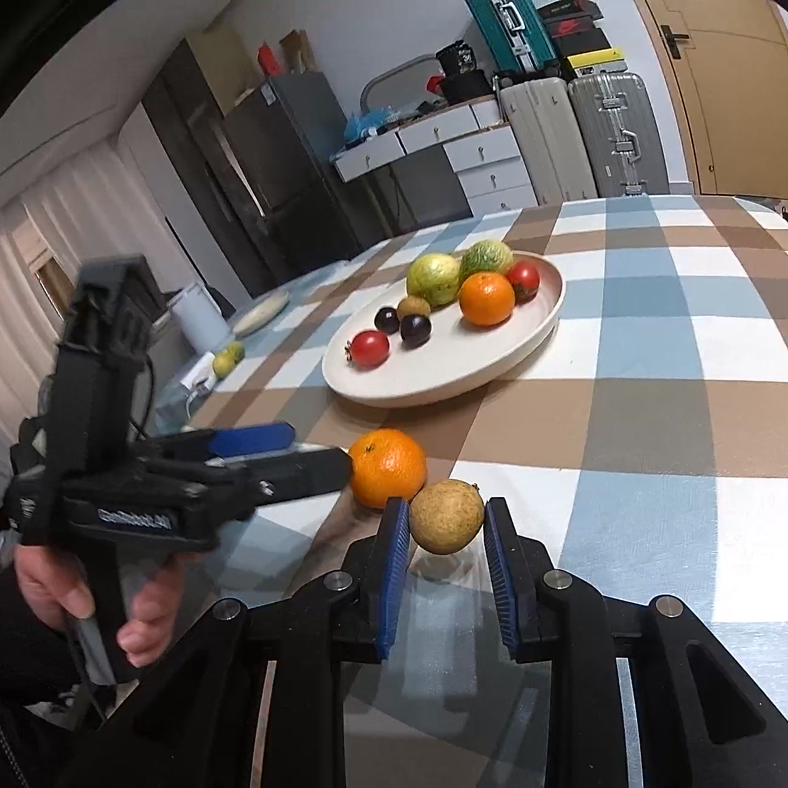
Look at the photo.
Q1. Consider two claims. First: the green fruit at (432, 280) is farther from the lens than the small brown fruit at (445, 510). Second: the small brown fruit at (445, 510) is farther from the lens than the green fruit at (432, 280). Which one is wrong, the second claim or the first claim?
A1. the second claim

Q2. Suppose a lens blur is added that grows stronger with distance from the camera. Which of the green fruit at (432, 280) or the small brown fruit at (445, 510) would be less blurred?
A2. the small brown fruit

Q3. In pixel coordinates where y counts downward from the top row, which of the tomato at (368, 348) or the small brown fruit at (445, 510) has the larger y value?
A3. the small brown fruit

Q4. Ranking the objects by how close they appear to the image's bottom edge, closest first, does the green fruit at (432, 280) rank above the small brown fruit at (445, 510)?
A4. no

